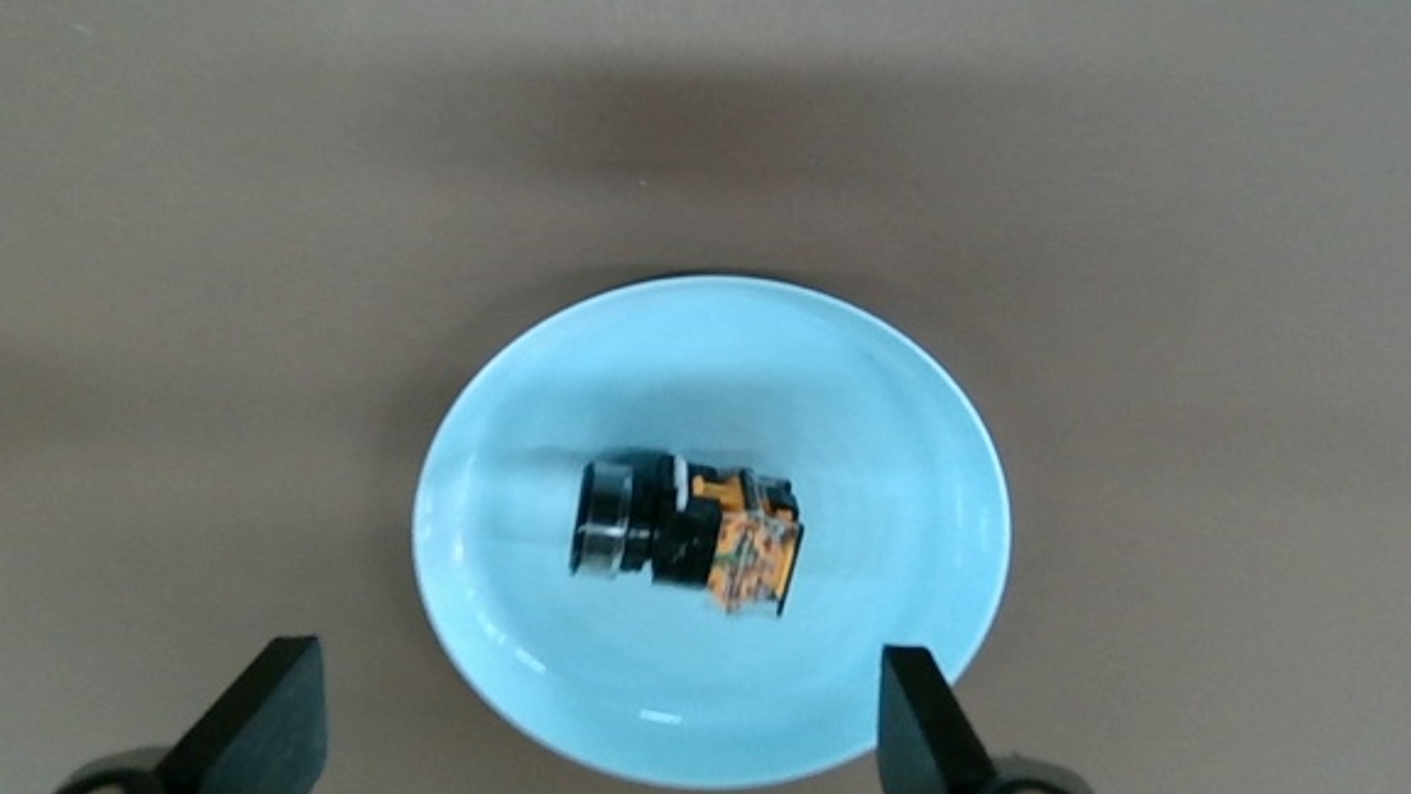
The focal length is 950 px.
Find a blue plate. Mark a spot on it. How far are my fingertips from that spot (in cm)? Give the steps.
Where the fingertips would meet: at (609, 667), depth ≈ 16.4 cm
Blue plate: at (630, 675), depth ≈ 33.4 cm
Ahead = object depth − fingertip depth = 33.4 − 16.4 = 17.0 cm
Right of the fingertips ≈ -0.4 cm
Down from the fingertips ≈ 6.5 cm
Total distance = √(ahead² + right² + down²) = √(17.0² + (-0.4)² + 6.5²) = 18.2 cm
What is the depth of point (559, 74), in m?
0.266
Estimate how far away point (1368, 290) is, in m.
0.285
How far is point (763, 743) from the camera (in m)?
0.334
